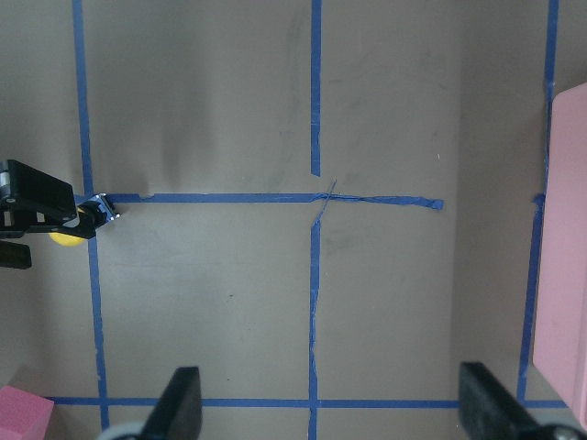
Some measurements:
Input: Distance from camera to point (478, 255): does it exceed 68 centimeters? Answer yes or no.
Output: no
Input: i need the depth for point (3, 412)
(Unit: centimeters) A rough figure will do.
Output: roughly 45 centimeters
Input: what's the gap in depth from point (10, 185) to point (334, 234)
(Unit: centimeters) A rough figure will do.
Output: roughly 18 centimeters
Input: How far into the scene is point (318, 286), counting from the camera? (Unit: centimeters) A rough figure will do.
Output: roughly 46 centimeters
